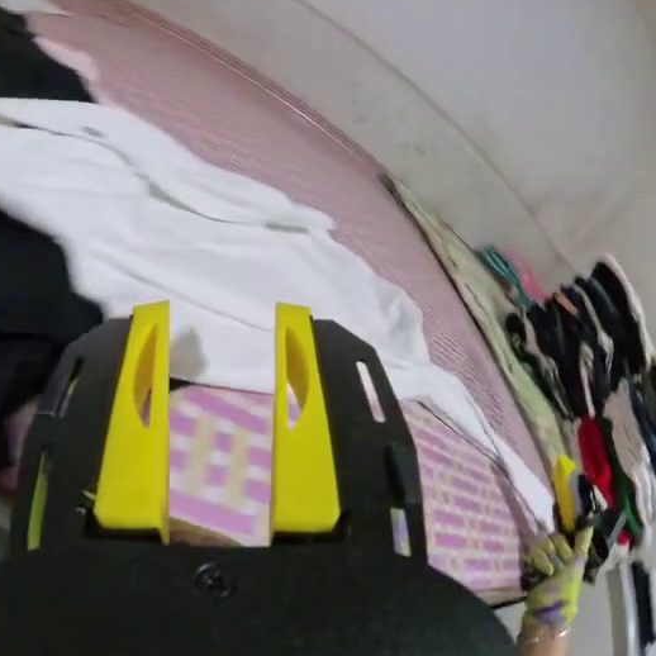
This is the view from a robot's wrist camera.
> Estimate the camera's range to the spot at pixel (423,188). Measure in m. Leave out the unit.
2.318
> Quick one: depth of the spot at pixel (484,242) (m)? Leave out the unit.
2.611
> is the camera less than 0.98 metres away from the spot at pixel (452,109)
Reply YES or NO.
NO
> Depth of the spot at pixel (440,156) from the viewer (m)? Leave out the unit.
2.162
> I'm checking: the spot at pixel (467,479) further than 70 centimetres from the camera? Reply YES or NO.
NO
